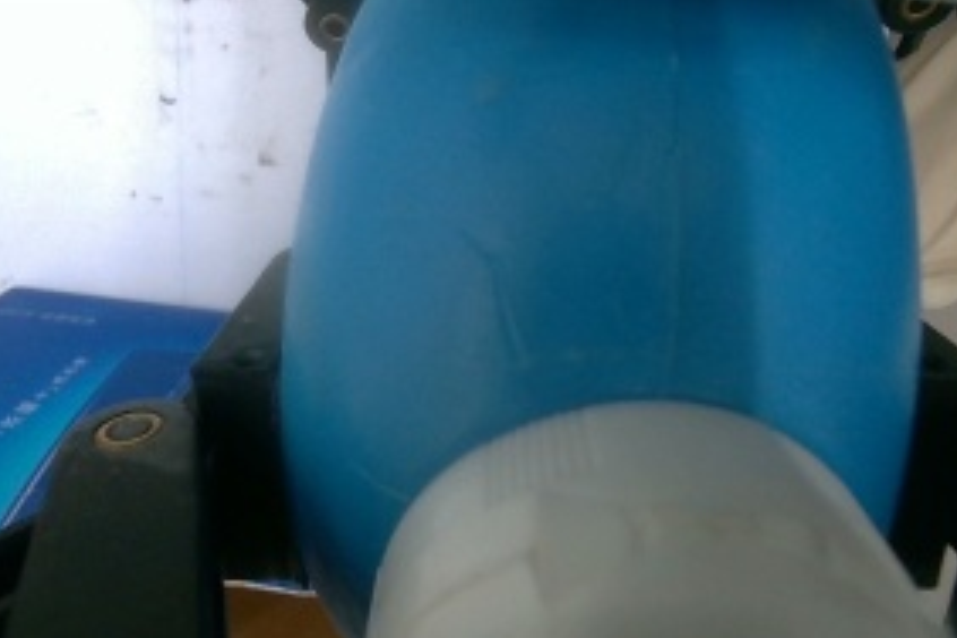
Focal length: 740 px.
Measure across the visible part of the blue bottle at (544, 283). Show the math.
Real size ~ 6.1 cm
Endpoints: (290, 283), (914, 283)
Size in the image = 914 - 290 = 624 px
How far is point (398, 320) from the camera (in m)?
0.068
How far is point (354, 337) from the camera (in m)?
0.070
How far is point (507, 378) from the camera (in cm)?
6.4
